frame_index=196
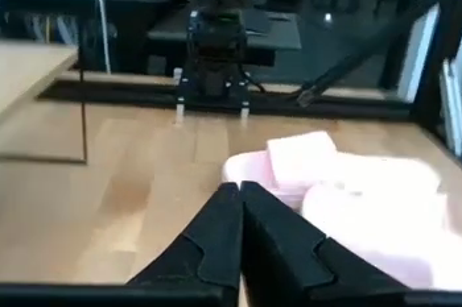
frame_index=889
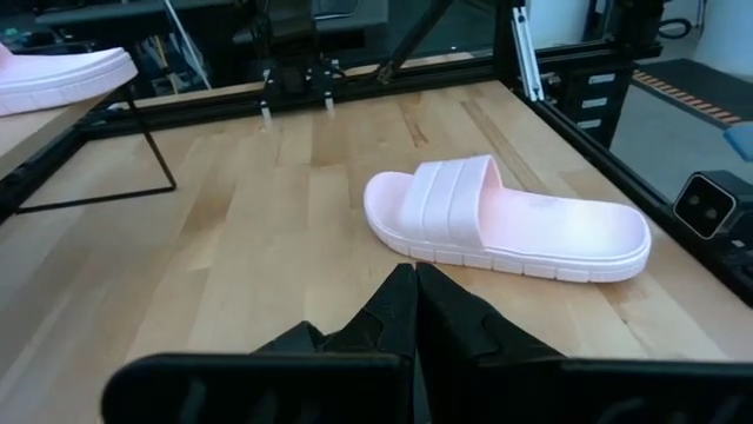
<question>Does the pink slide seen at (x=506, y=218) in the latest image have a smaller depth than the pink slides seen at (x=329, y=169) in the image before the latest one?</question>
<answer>Yes.</answer>
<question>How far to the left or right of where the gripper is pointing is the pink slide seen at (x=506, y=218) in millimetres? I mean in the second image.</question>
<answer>101 to the right</answer>
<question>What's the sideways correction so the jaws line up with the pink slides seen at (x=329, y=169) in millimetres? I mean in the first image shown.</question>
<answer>130 to the right</answer>
